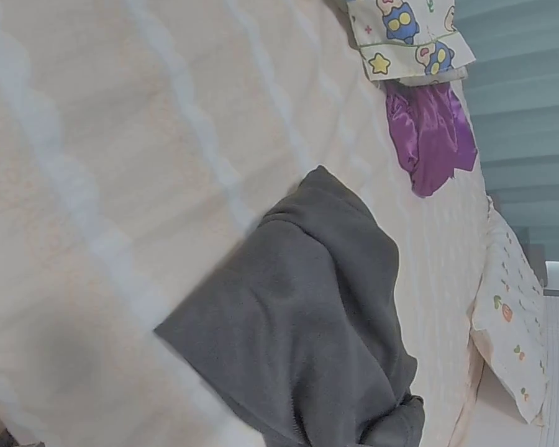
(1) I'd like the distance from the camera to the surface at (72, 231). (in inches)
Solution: 4.2 inches from the camera.
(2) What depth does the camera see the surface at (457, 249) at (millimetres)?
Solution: The camera is 649 millimetres from the surface at (457, 249).
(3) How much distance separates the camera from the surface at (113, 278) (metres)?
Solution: Somewhere near 0.116 metres.
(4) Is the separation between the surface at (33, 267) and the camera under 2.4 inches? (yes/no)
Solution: no
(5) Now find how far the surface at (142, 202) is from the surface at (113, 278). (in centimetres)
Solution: roughly 3.6 centimetres
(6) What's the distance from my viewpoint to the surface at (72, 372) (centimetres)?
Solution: Approximately 9.8 centimetres.
